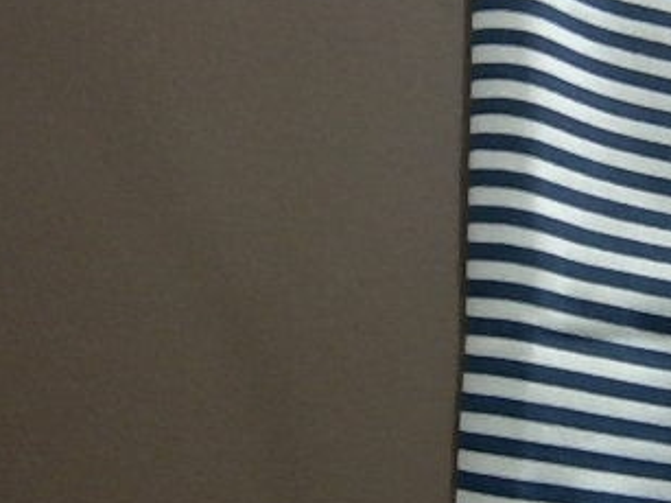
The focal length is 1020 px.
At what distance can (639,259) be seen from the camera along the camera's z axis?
175 mm

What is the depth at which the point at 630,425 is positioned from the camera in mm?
171

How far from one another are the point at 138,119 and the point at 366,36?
0.041 m

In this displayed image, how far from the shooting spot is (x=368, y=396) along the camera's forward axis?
0.168 meters

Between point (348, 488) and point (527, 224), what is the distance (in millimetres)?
53

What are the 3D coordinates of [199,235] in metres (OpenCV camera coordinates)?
(-0.022, -0.003, 0.168)

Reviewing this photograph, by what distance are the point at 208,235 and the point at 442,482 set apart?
0.182 ft

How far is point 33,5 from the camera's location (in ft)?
0.558

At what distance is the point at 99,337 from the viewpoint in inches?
6.47

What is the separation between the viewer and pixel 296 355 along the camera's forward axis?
16.7cm

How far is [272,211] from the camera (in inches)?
6.68

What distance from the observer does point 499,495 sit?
0.547 feet

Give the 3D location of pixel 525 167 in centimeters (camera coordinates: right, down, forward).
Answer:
(3.3, -1.5, 17.3)

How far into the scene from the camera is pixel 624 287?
0.174 m

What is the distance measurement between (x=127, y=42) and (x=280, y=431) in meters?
0.068

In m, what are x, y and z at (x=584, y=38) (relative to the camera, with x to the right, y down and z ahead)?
(0.045, -0.038, 0.178)

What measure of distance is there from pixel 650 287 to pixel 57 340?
9.9cm

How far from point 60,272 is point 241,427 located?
38mm
